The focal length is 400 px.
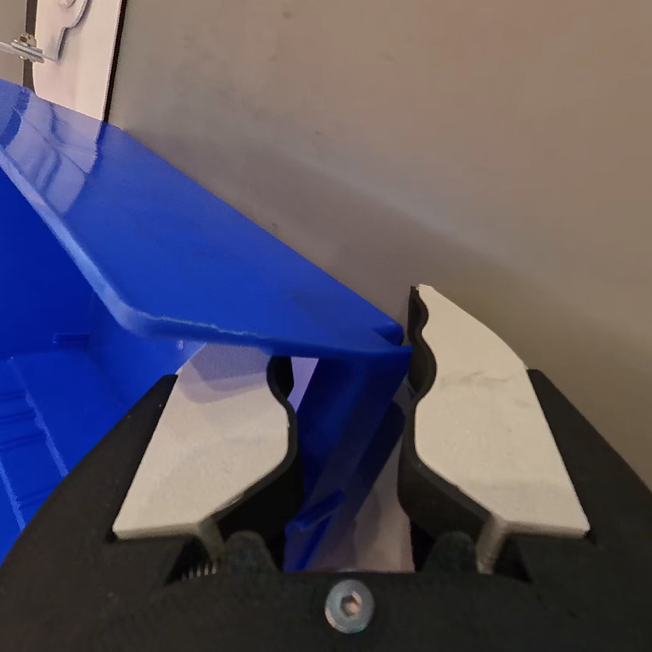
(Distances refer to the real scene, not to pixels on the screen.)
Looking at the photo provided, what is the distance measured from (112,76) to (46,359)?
0.216 metres

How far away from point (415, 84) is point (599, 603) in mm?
150

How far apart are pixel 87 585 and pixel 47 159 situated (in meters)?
0.125

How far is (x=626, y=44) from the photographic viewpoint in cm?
9.7

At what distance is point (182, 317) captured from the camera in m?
0.073

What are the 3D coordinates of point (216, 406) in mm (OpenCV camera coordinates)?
(-22, 17, 84)

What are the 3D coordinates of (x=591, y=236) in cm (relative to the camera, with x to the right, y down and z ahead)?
(7.4, -2.5, 10.5)

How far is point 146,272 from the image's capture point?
84mm

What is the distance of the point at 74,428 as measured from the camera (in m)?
0.284

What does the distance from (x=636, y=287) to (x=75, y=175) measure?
0.537ft

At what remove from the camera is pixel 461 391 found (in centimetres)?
8.4

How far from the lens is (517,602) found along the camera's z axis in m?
0.047

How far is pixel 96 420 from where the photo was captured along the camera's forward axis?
296 mm

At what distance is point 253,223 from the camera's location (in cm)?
18.8

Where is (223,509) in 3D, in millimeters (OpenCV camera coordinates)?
(-16, 29, 65)

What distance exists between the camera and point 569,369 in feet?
0.365
